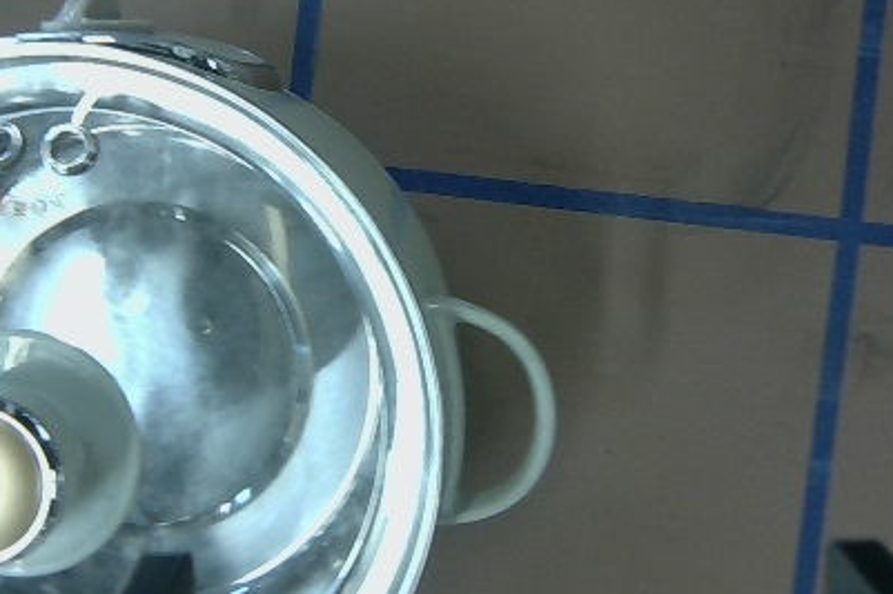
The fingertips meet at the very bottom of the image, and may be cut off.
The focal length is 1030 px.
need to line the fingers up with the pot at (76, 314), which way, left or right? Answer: left
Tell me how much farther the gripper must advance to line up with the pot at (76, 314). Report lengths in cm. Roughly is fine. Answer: 22
